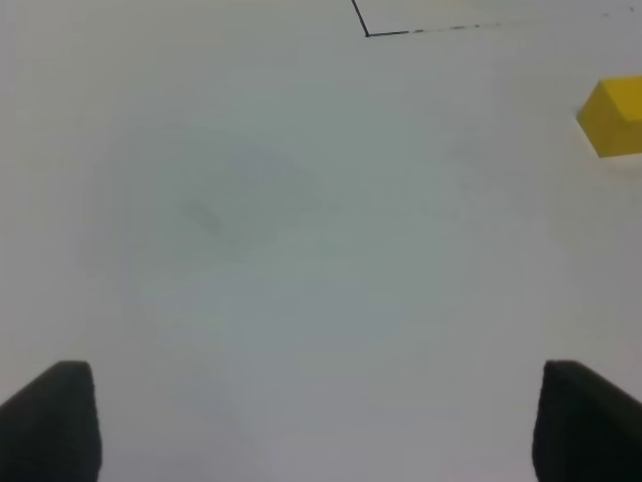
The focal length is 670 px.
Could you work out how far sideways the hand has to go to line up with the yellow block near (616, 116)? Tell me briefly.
20.1 centimeters to the right.
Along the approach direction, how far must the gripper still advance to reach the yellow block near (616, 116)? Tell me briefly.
32.8 centimeters from the fingertips.
